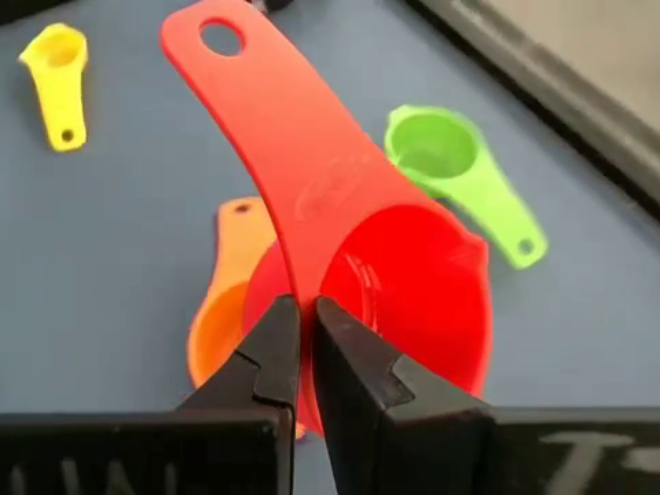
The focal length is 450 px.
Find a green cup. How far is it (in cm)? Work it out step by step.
Position in the image: (433, 142)
Opposite edges: (393, 111), (546, 239)
Span in pixels = √((546 - 393)² + (239 - 111)²) = 199 px
Physical span ≈ 13.4 cm
Depth = focal length × physical span / span in pixels = 450 × 13.4 / 199 = 30.3 cm
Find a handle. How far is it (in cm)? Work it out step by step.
Position in the image: (326, 179)
Opposite edges: (162, 30), (346, 237)
Span in pixels = √((346 - 162)² + (237 - 30)²) = 277 px
Physical span ≈ 6.8 cm
Depth = focal length × physical span / span in pixels = 450 × 6.8 / 277 = 11.0 cm
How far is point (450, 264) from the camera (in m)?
0.129
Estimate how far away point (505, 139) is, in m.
0.351
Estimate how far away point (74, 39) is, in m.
0.403
